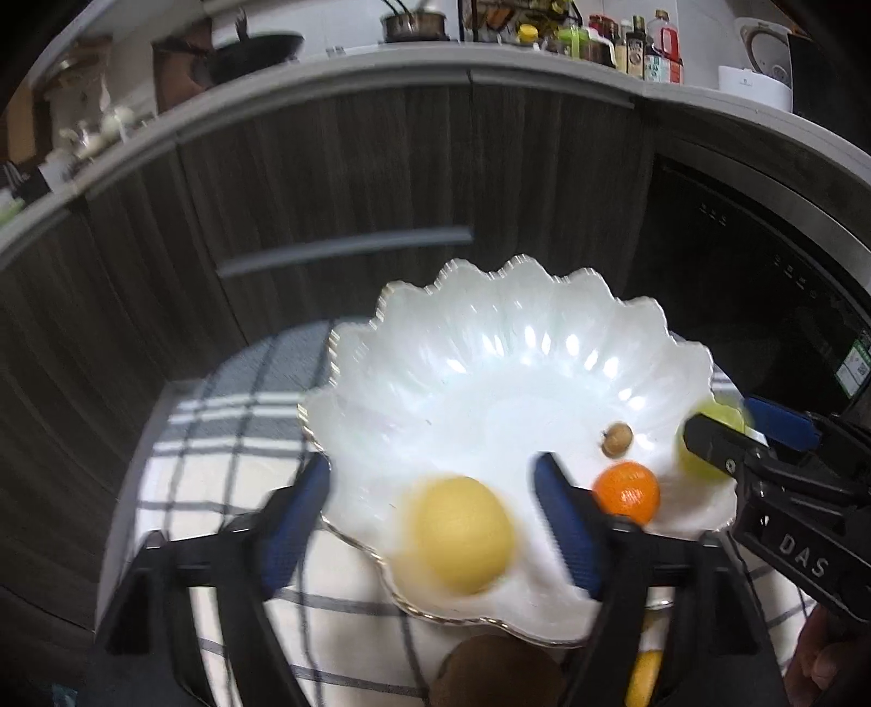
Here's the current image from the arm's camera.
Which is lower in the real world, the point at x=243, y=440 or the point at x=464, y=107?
The point at x=243, y=440
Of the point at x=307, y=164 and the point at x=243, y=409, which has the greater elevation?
The point at x=307, y=164
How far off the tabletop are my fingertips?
9.2 centimetres
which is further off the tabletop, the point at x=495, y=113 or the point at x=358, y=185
The point at x=495, y=113
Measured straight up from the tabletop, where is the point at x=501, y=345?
2.1 centimetres
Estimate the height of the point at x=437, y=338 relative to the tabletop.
3.6 centimetres
